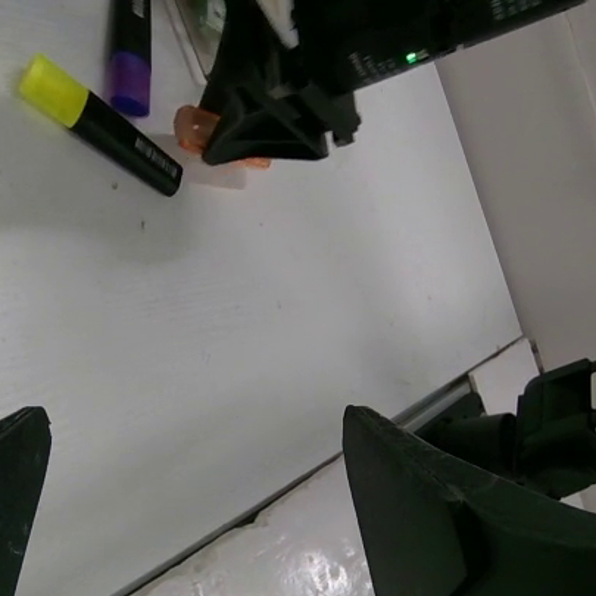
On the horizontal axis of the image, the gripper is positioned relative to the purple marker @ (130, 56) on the right.
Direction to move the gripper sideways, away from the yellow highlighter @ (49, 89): right.
